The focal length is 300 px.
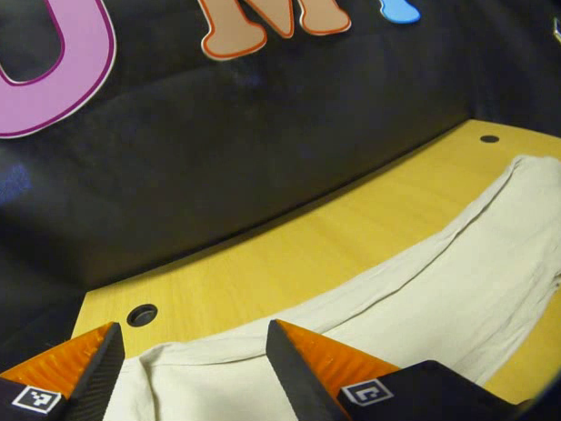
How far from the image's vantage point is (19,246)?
0.302 meters

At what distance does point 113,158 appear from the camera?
333 mm

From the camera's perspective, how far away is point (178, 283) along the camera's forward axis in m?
0.439

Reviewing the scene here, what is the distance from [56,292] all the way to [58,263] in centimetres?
7.7

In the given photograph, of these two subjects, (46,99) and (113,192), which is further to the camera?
(113,192)

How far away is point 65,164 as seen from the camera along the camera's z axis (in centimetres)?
29.9

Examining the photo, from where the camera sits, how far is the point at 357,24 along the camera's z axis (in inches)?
16.94

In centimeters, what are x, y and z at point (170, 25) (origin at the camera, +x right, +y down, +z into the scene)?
(-12.3, -27.7, 29.0)

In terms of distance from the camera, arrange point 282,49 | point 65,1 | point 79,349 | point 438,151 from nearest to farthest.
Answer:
1. point 79,349
2. point 65,1
3. point 282,49
4. point 438,151

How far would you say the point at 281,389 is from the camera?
228 millimetres

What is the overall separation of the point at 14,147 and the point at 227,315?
1.249ft

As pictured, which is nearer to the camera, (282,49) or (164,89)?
(164,89)

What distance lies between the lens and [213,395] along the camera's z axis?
9.07 inches

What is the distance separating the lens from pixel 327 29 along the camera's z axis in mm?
405

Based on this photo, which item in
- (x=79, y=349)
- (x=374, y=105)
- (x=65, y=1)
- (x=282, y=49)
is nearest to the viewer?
(x=79, y=349)

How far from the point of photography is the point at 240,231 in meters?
0.501

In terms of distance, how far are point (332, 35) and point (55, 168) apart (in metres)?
0.500

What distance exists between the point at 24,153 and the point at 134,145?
156 mm

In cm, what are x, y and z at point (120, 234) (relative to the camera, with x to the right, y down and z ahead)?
(-23.9, 4.3, 39.0)

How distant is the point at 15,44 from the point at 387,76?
62.6cm

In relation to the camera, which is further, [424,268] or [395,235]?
[395,235]

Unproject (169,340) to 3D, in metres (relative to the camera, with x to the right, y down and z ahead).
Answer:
(-0.129, 0.192, 0.319)

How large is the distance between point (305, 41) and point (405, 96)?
0.271 metres
